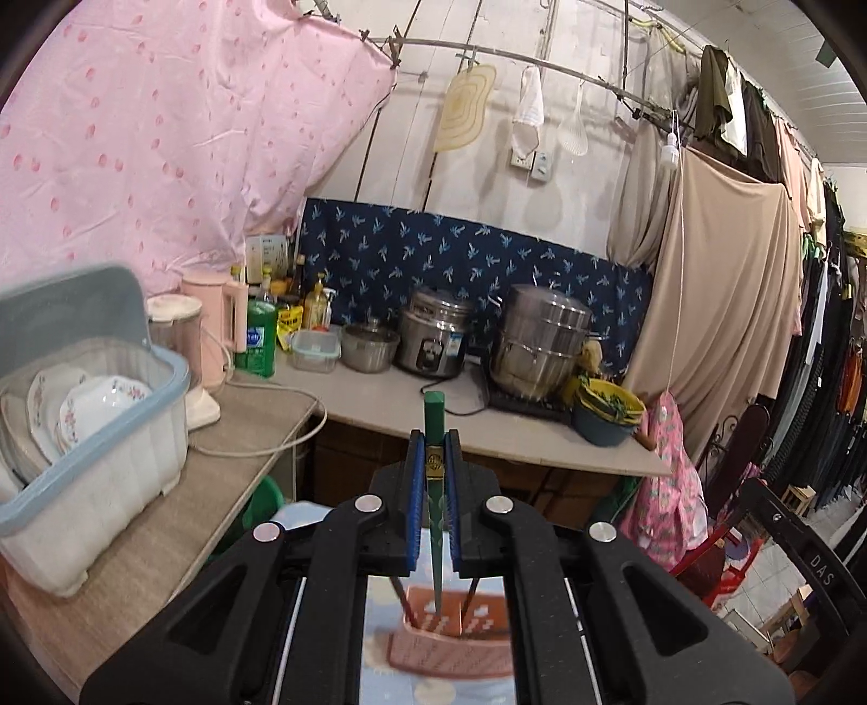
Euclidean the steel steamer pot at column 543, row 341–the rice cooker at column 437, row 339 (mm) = 317
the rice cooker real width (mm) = 220
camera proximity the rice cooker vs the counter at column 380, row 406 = counter
